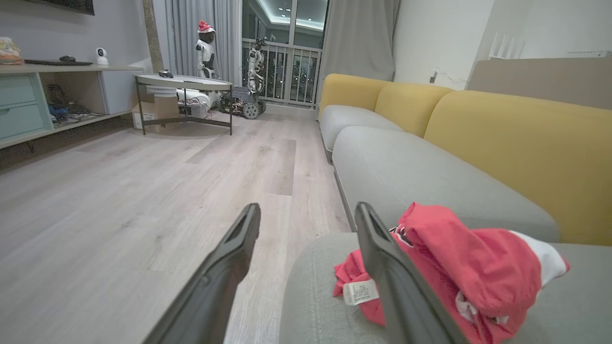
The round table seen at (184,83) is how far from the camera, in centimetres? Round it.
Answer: About 193 cm.
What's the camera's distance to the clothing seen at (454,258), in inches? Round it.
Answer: About 10 in.
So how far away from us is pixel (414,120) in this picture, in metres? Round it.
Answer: About 1.78 m.
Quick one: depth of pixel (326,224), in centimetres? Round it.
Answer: About 115 cm.
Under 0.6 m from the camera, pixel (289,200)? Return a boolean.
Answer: False
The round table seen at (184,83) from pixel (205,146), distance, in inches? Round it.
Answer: About 21 in.
